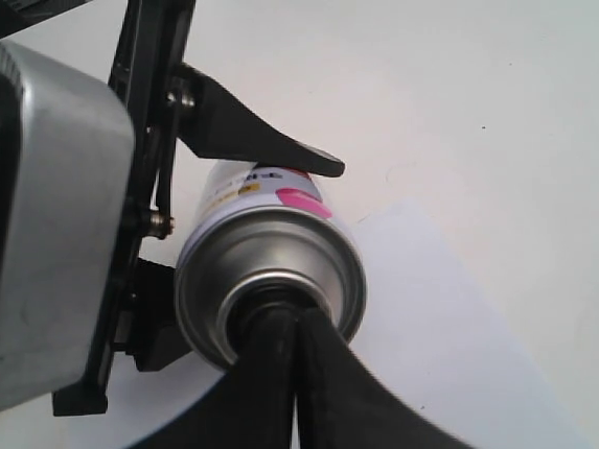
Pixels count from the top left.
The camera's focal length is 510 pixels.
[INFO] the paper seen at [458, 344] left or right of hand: right
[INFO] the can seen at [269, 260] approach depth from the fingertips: 30mm
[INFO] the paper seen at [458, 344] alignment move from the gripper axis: right: 81mm and down: 65mm
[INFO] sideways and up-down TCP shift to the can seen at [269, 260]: left: 7mm and up: 15mm
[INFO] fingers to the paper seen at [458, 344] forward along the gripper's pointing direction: 112mm
